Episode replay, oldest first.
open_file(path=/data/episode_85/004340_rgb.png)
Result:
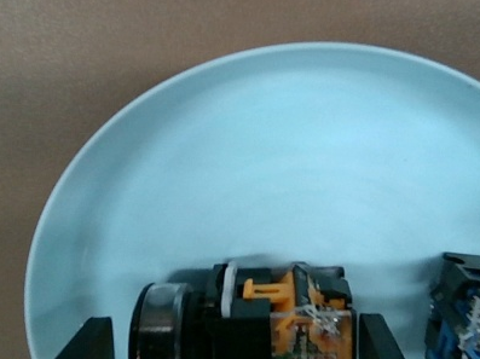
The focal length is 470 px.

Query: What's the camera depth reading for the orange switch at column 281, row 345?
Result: 0.136m
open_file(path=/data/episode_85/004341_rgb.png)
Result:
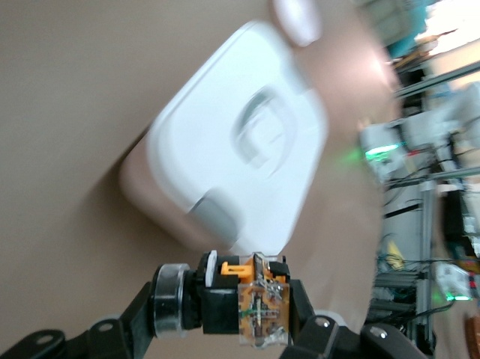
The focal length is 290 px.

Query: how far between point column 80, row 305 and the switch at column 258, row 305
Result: 0.311m
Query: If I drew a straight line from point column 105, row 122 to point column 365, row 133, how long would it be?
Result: 0.950m
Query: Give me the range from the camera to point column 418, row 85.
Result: 1.588m
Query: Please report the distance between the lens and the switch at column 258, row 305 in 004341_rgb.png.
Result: 0.128m
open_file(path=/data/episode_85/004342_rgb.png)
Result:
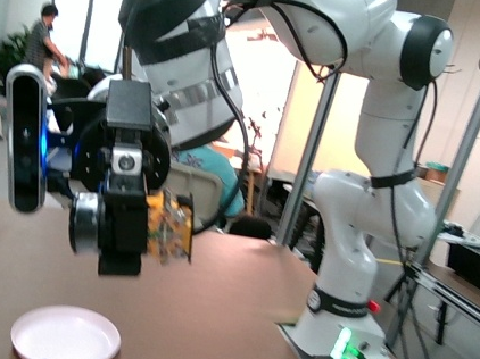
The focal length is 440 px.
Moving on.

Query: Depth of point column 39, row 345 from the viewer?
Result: 0.737m
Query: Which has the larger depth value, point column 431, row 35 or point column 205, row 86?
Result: Point column 431, row 35
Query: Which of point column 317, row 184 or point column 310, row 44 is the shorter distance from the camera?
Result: Point column 310, row 44
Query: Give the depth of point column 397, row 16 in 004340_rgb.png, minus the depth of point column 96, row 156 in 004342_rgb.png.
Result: -0.259m
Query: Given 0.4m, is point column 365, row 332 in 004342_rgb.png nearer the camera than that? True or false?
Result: False
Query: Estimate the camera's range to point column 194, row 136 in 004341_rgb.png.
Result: 0.327m
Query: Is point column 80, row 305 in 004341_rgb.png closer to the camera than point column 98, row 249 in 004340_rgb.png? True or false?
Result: False
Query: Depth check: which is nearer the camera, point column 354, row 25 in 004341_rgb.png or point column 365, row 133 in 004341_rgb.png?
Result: Point column 365, row 133 in 004341_rgb.png
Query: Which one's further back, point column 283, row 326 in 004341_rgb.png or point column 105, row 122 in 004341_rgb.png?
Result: Point column 105, row 122 in 004341_rgb.png
